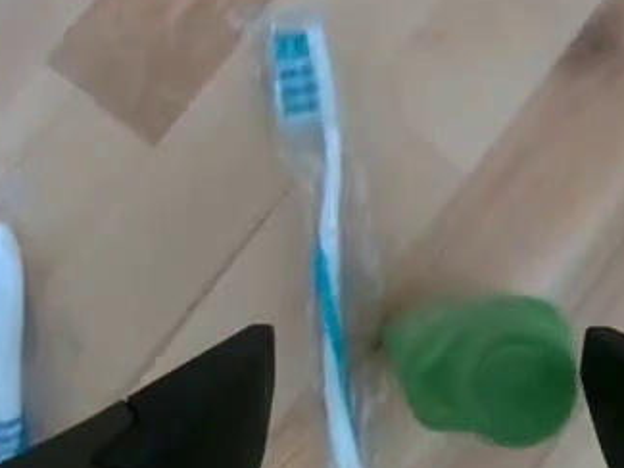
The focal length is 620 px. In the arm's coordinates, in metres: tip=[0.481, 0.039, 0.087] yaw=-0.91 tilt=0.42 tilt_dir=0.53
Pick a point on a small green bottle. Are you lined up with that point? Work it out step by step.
Small green bottle: pixel (482, 369)
Where the gripper would land: (387, 318)
Error right in the picture ≈ 0.010 m
Error up in the picture ≈ -0.004 m
Picture right, in the arm's axes = (cos(yaw), sin(yaw)) = (cos(-0.91), sin(-0.91)) = (0.614, -0.790)
Picture up, in the arm's axes = (-sin(yaw), cos(yaw)) = (0.790, 0.614)
Move = error right * picture right + error up * picture up = 0.010 * (0.614, -0.790) + (-0.004) * (0.790, 0.614) = (0.003, -0.010) m
New position = tip + move = (0.481, 0.039) + (0.003, -0.010) = (0.484, 0.029) m
Distance to move = sqrt(0.003^2 + (-0.010)^2) = 0.010 m
Lined up (within 0.02 m)? 0.010 < 0.02, so yes
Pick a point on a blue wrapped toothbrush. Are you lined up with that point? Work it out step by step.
Blue wrapped toothbrush: pixel (325, 280)
Where the gripper would land: (387, 318)
Error right in the picture ≈ -0.021 m
Error up in the picture ≈ 0.012 m
Picture right, in the arm's axes = (cos(yaw), sin(yaw)) = (cos(-0.91), sin(-0.91)) = (0.614, -0.790)
Picture up, in the arm's axes = (-sin(yaw), cos(yaw)) = (0.790, 0.614)
Move = error right * picture right + error up * picture up = -0.021 * (0.614, -0.790) + 0.012 * (0.790, 0.614) = (-0.003, 0.024) m
New position = tip + move = (0.481, 0.039) + (-0.003, 0.024) = (0.478, 0.063) m
Distance to move = sqrt((-0.003)^2 + 0.024^2) = 0.024 m
Lined up (within 0.02 m)? 0.024 >= 0.02, so no
